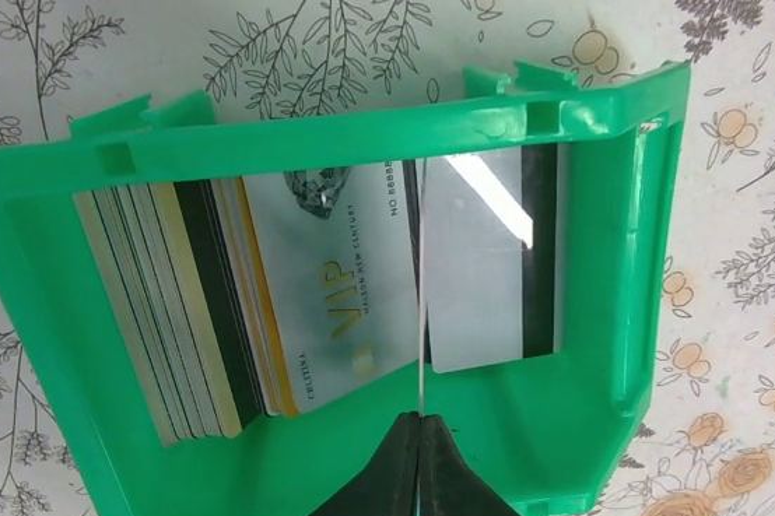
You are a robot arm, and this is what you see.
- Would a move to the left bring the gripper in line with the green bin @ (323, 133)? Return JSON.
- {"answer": true}
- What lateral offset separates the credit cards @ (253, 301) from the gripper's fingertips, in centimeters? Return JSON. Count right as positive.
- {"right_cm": -5.2}
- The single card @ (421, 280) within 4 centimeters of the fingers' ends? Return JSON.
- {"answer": false}
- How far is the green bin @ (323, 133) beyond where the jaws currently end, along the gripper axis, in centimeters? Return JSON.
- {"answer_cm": 2.8}
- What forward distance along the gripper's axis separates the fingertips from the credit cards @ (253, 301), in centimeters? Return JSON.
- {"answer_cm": 4.6}
